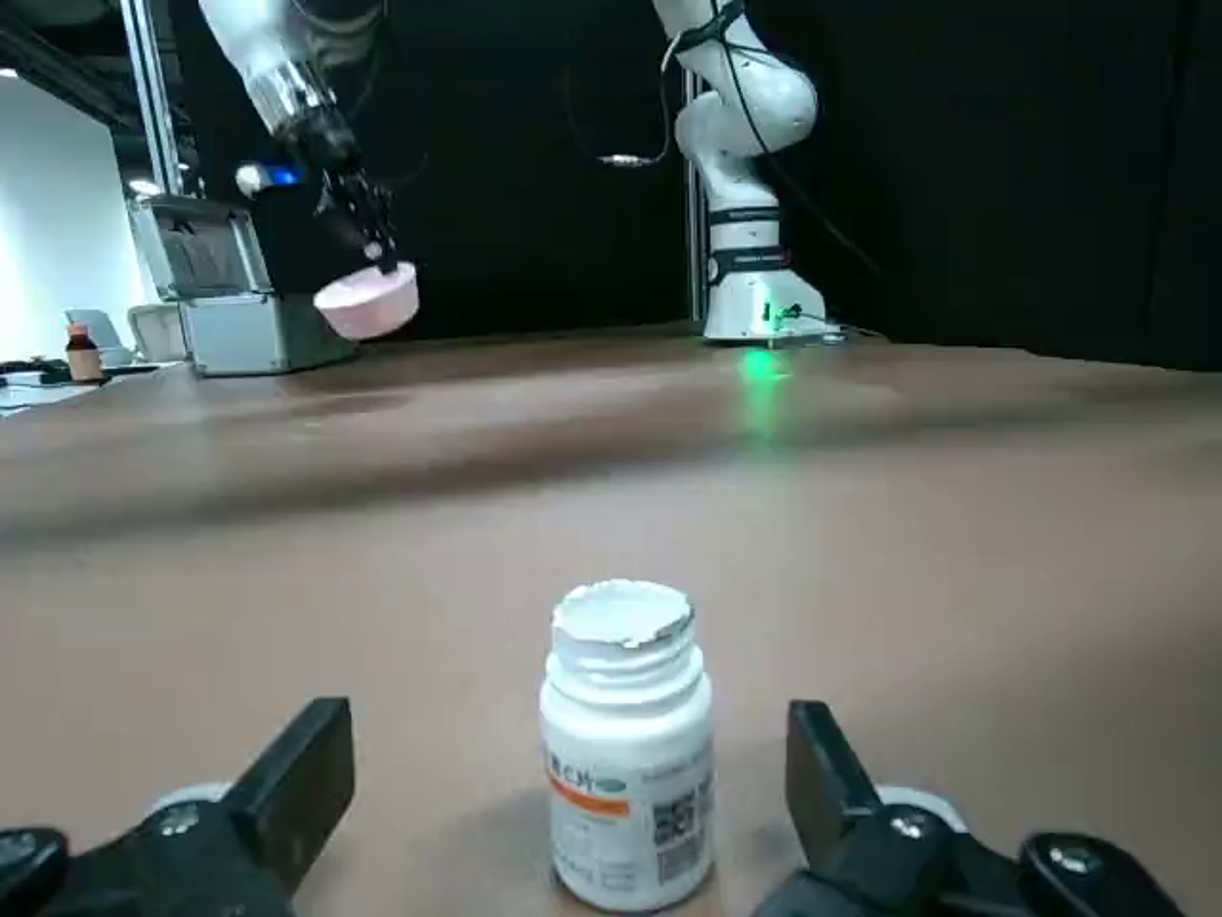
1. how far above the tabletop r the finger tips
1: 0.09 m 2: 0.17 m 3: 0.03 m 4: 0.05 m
3: 0.03 m
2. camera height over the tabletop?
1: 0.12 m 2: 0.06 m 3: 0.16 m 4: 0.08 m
1: 0.12 m
